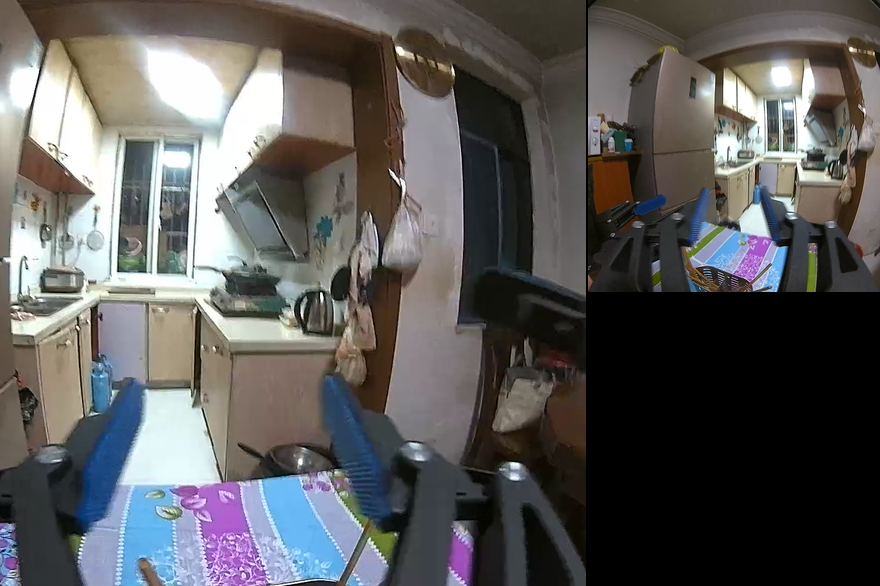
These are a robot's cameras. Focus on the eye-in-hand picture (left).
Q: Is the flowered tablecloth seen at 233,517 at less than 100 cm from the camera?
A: Yes
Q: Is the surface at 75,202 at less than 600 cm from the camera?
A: Yes
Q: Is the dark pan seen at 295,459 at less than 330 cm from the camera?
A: Yes
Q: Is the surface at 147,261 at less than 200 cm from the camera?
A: No
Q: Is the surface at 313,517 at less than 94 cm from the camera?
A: Yes
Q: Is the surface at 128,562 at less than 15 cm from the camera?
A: No
